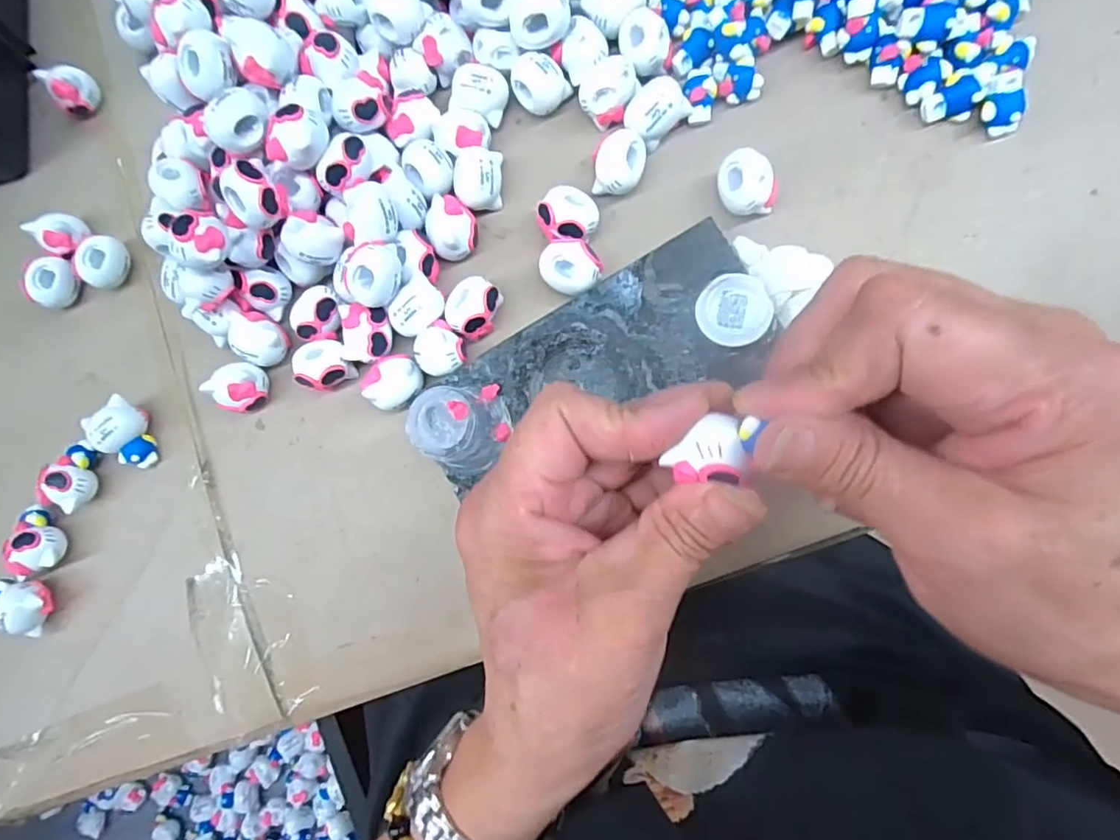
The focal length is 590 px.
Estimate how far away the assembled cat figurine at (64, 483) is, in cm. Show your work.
Endpoints: (69, 445), (69, 515)
True span ≈ 3.4 cm
Apparent span = 515 − 445 = 70 px
Depth = focal length × true span ÷ apparent span = 590 × 3.4 ÷ 70 = 28.7 cm
